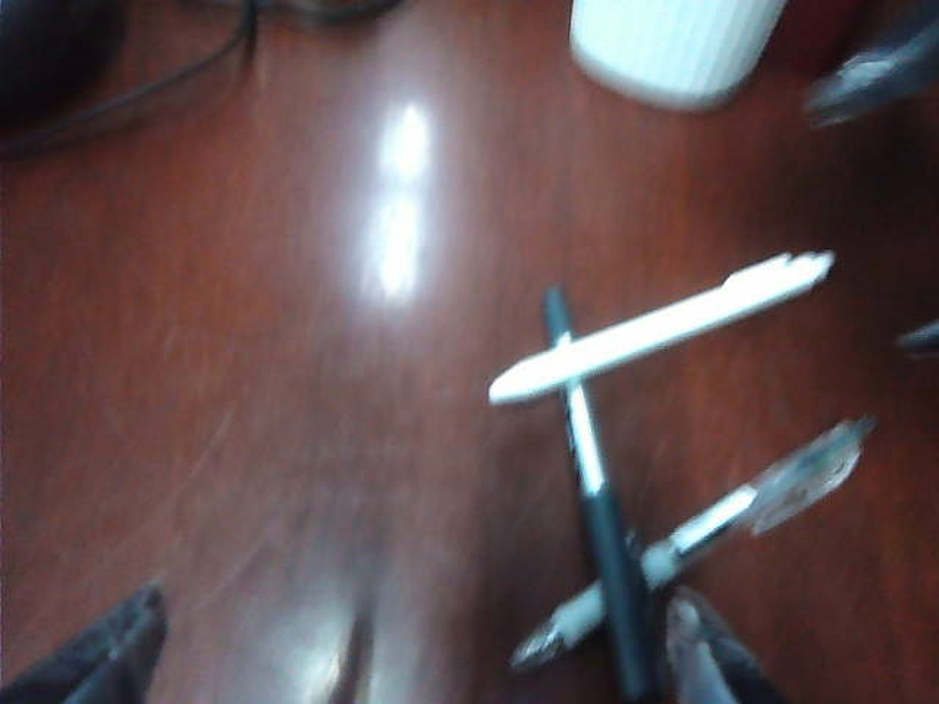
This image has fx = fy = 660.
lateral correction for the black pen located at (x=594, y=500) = right 0.043 m
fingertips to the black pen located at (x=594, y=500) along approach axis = 0.091 m
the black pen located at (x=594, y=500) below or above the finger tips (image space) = above
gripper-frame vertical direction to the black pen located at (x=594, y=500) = down
